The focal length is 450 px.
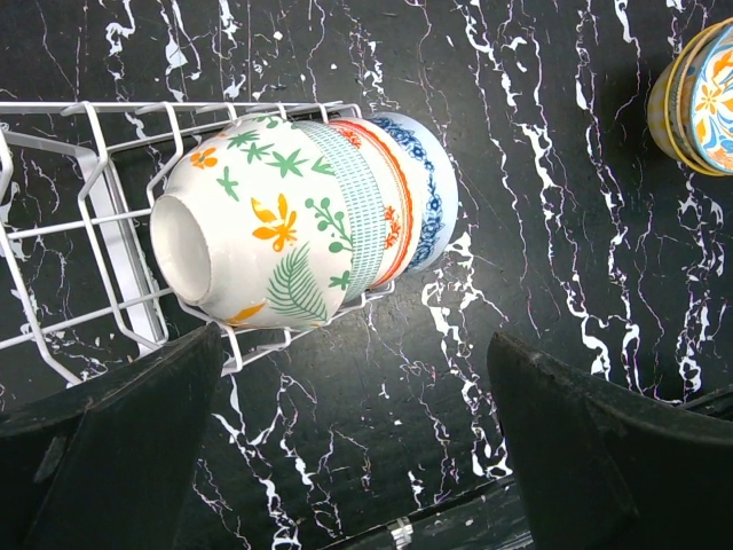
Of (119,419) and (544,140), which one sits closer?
(119,419)

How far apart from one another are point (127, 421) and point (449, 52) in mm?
383

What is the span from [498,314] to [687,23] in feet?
1.060

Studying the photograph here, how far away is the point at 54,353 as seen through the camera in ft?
1.158

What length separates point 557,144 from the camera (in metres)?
0.407

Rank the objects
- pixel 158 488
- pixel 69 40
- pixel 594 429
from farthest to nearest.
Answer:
pixel 69 40 → pixel 158 488 → pixel 594 429

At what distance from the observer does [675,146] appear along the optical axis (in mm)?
371

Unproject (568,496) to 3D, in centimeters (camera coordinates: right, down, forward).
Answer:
(4.3, 4.5, 9.1)

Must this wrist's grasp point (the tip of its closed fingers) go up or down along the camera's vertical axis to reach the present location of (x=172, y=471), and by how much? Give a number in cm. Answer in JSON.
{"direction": "down", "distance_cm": 2.8}

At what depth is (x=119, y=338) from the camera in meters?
0.361

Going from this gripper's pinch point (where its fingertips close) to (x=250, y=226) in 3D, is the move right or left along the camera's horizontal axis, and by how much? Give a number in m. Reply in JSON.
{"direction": "left", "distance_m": 0.044}

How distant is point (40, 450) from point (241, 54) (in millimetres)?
349

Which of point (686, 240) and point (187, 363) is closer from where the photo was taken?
point (187, 363)

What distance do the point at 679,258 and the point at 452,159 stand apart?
0.264 metres

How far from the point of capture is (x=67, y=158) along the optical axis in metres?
0.335

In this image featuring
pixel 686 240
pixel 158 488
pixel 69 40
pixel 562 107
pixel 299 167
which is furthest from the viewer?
pixel 686 240

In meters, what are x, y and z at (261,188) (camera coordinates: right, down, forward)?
(-0.042, -0.039, 0.194)

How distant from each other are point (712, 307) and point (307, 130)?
473 mm

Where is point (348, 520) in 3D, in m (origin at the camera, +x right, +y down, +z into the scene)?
(-0.009, 0.230, 0.423)

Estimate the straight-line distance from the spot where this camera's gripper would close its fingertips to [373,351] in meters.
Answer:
0.258

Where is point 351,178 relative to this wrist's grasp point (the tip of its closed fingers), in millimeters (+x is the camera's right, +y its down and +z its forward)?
(-2, -70, 80)

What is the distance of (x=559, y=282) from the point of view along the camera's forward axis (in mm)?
428

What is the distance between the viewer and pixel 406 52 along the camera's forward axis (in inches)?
14.59

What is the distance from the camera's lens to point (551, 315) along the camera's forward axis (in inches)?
17.00

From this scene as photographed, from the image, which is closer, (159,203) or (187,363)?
(187,363)

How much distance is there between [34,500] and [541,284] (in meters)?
0.424

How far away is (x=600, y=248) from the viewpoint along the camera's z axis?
43.1 cm
